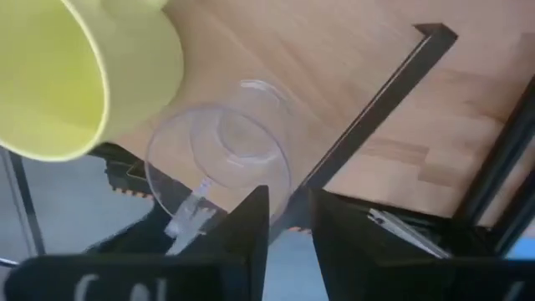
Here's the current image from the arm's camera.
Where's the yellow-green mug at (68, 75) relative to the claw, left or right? left
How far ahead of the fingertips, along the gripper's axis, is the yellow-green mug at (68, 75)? 7.9 centimeters
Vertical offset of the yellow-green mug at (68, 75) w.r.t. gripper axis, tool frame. up 4.0 centimeters
